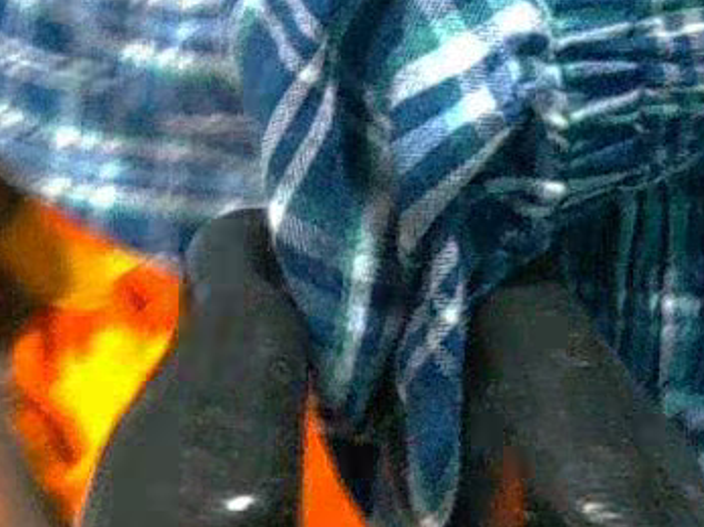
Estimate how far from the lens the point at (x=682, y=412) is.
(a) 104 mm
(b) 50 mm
a
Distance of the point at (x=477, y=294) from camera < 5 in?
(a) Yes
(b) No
a
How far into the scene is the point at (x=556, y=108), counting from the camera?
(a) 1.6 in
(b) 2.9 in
b
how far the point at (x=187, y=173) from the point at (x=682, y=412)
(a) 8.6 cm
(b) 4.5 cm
a
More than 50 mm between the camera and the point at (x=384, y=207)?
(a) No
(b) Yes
b
